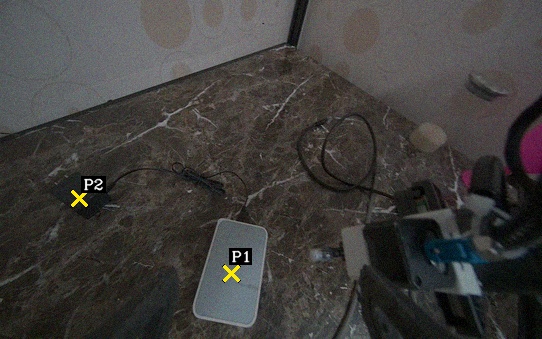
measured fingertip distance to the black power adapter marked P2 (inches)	10.9
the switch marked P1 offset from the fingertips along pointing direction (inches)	3.5
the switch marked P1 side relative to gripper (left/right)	left
